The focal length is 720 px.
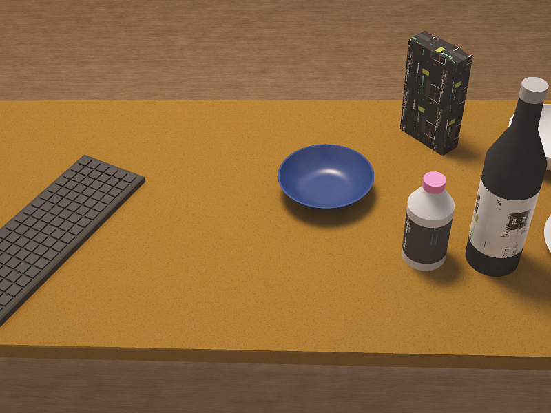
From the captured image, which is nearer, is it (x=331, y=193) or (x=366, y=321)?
(x=366, y=321)

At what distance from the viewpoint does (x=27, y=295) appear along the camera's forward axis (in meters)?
1.02

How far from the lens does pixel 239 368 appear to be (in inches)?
71.64

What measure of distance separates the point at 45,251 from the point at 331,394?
926 millimetres

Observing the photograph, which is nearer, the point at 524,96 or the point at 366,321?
the point at 524,96

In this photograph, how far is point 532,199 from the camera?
92.1cm

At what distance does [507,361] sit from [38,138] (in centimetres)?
87.4

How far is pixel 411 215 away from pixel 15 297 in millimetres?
565

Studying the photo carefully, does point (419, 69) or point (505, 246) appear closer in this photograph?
point (505, 246)

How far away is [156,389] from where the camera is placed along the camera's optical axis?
178.5cm

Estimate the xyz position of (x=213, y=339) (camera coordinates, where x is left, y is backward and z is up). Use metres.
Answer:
(0.083, -0.962, -0.178)

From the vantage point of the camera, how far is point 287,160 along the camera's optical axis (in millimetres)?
1167

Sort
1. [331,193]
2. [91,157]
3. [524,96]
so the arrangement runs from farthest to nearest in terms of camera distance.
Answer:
[91,157], [331,193], [524,96]

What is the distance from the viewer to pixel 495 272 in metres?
1.01

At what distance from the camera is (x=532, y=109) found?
0.84 m

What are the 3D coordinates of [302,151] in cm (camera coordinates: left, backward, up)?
(-4.4, -118.2, 9.1)

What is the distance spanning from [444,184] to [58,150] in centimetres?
68.9

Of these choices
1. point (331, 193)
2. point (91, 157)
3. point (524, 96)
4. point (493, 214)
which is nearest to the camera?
point (524, 96)

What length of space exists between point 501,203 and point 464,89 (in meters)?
0.28

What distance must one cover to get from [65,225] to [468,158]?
2.174 feet

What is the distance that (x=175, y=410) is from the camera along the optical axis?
1.74 metres

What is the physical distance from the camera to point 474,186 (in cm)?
115.3

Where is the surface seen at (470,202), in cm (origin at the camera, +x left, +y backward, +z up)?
(-30.6, -112.8, 0.7)
